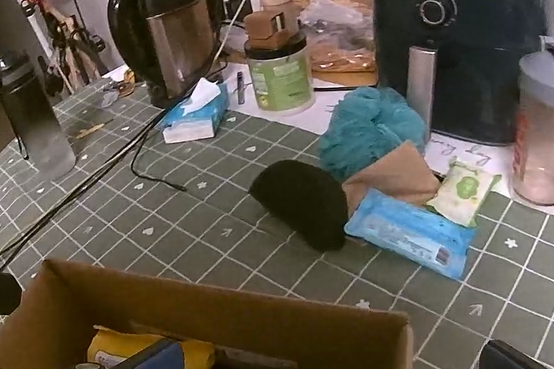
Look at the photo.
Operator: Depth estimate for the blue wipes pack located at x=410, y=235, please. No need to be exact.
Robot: 44 cm
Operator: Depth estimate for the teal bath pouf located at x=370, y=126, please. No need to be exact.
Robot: 48 cm
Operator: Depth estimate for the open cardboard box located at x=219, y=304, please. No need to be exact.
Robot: 24 cm
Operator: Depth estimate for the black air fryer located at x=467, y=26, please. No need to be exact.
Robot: 46 cm
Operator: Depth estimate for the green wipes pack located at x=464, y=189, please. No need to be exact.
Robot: 48 cm
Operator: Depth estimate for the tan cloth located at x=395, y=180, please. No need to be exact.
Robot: 48 cm
